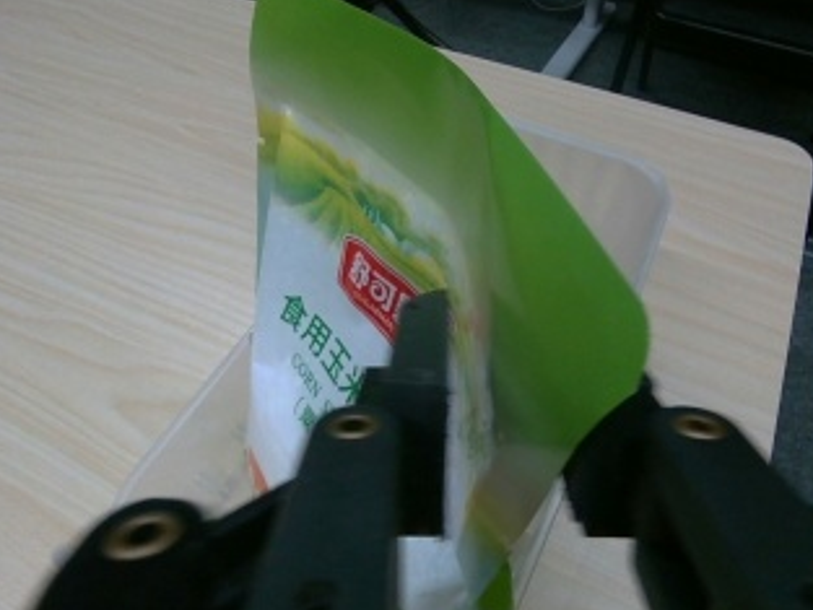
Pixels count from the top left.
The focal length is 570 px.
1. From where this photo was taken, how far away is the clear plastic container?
Approximately 0.239 m.
